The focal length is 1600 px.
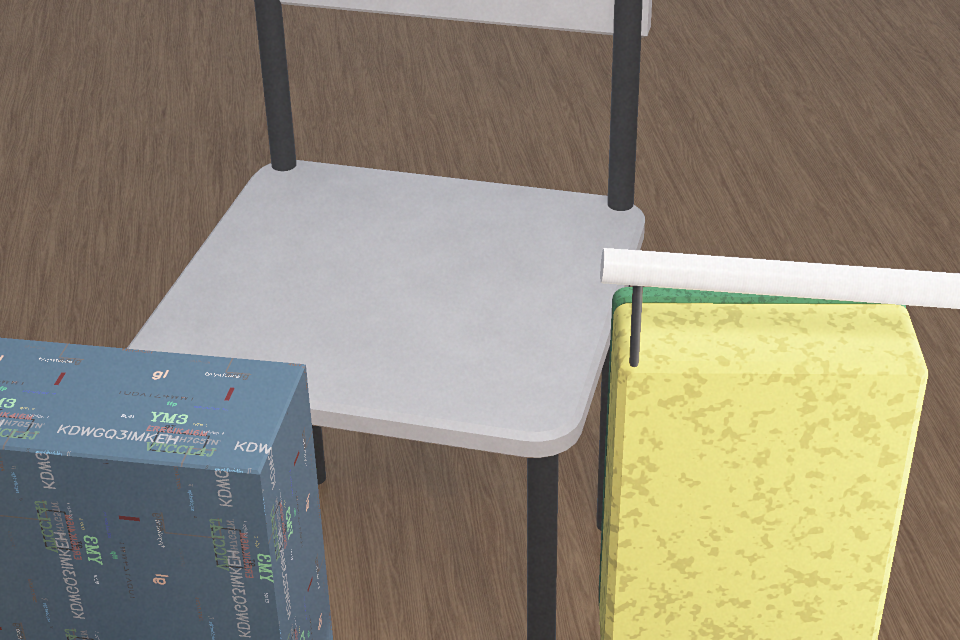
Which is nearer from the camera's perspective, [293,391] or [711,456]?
[711,456]

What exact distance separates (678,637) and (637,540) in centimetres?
3.6

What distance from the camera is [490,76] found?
9.742 feet

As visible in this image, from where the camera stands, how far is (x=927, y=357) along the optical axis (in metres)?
2.242

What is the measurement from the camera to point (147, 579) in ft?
1.589

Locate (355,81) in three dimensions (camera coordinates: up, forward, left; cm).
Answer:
(44.0, 296.2, 23.0)

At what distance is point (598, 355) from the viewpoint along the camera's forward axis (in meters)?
1.494

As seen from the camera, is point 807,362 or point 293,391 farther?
point 293,391

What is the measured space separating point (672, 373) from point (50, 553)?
218 mm

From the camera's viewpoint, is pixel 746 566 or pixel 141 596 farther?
pixel 141 596

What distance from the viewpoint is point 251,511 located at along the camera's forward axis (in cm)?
46.1

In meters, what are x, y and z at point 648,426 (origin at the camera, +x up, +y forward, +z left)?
(-0.025, 0.375, -0.039)

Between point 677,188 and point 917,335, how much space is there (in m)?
0.514

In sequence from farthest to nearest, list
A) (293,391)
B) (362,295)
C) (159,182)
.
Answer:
(159,182), (362,295), (293,391)

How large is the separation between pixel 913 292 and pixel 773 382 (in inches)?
1.50

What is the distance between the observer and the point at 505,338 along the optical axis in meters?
1.513

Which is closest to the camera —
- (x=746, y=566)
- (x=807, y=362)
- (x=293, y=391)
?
(x=807, y=362)

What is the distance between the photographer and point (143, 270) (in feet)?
8.055

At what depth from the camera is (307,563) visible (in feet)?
1.694

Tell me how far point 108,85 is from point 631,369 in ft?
8.968

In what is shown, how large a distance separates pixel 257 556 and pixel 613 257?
0.175m

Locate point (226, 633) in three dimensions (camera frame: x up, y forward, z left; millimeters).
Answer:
(-96, 492, 78)

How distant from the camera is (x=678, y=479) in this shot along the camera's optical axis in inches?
15.12
